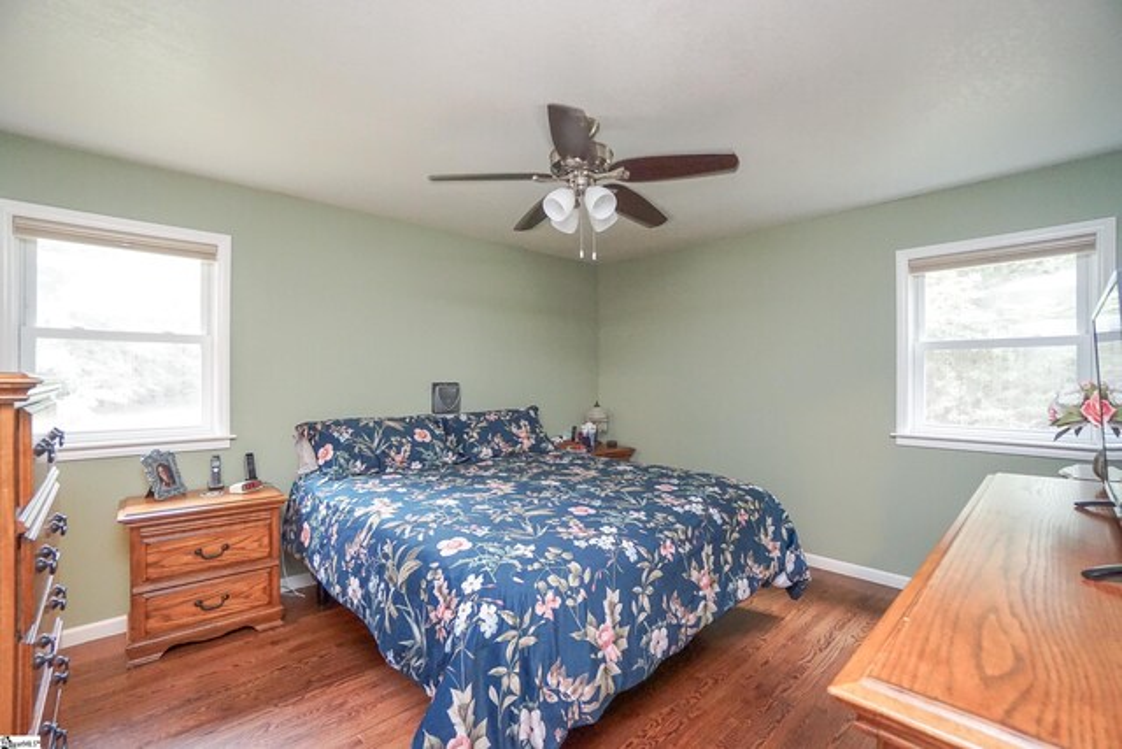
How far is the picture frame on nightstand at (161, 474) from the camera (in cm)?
254.6
